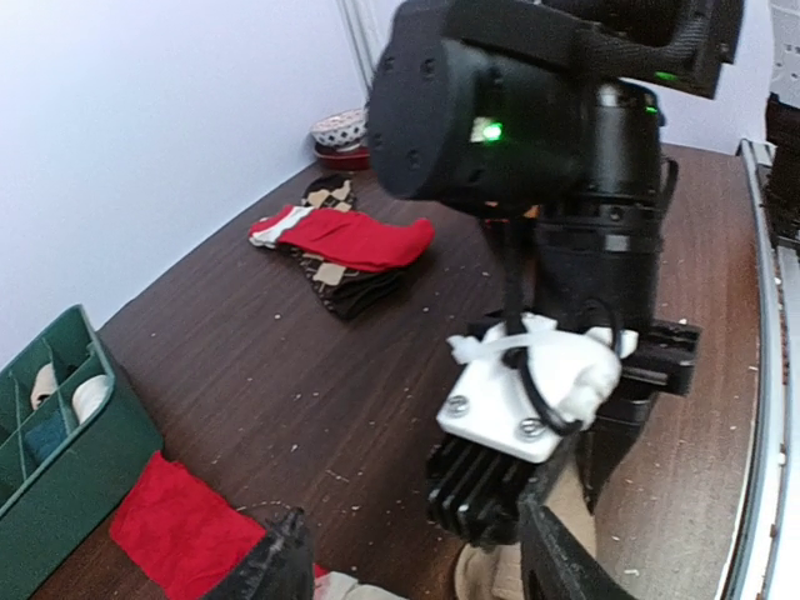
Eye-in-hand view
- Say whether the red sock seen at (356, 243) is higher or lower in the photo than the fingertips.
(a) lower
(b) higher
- (b)
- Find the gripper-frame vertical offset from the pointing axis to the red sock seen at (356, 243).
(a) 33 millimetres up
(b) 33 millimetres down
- (b)
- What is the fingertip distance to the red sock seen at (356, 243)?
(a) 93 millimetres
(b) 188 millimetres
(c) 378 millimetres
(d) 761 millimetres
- (c)
